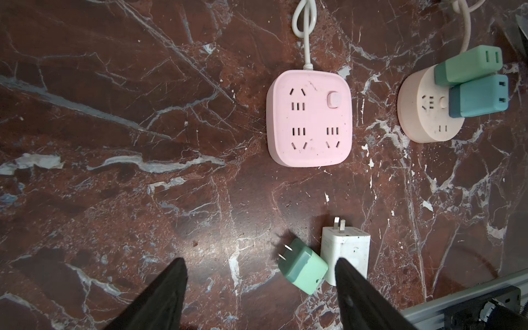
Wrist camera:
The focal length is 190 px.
If the robot pushed the plug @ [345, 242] sideways toward the round beige power strip, would it push to the left or right, as seen by the camera?
(A) right (B) left
A

With the camera turned upside down around its lens axis, which side of the plug would the round beige power strip be on, left or right?
(A) left (B) right
A

Which of the plug or the round beige power strip would a wiper moving upward from the image's bottom border reach sooner?
(A) the plug (B) the round beige power strip
A

